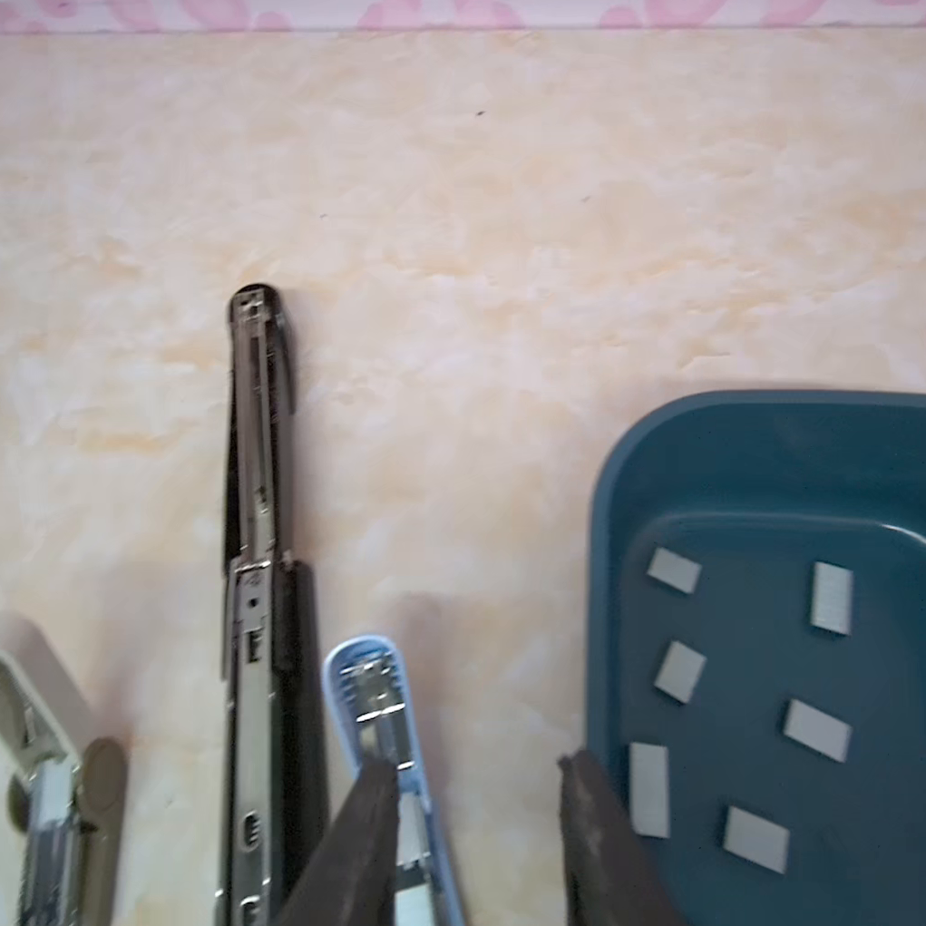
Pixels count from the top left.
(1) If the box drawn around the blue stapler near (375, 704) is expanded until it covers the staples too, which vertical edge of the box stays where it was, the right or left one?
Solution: left
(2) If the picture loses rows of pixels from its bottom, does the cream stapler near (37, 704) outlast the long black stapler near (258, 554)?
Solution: no
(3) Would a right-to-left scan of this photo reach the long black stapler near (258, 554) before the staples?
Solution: no
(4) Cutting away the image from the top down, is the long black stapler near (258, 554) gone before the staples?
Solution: yes
